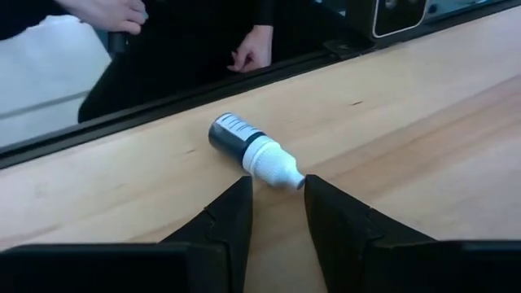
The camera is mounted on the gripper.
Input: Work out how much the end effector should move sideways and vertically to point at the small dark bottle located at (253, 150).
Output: Left 1.3cm and up 1.7cm.
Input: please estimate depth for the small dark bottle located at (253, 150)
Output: 10.6cm.
